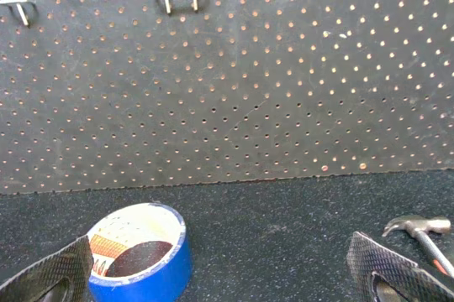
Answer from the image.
(1) If the tape roll at x=139, y=238 were pushed toward the right edge of the photo, would it get horizontally farther from the hammer at x=417, y=225?
Solution: no
(2) After a 180-degree roll of the camera about its lens axis, is the hammer at x=417, y=225 pictured to the left or right of the tape roll at x=139, y=238?
Solution: left
